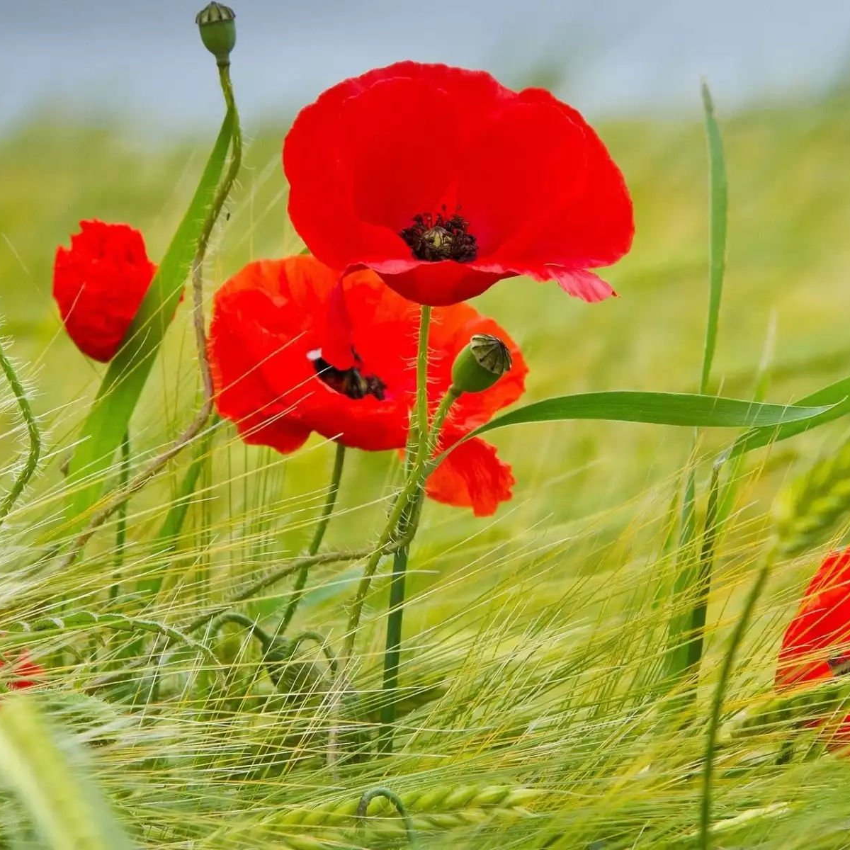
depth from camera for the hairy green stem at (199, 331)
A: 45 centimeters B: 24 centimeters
A: 45 centimeters
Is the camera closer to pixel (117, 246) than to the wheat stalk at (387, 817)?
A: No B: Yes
A: No
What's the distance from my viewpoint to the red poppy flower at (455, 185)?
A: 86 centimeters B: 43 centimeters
B: 43 centimeters
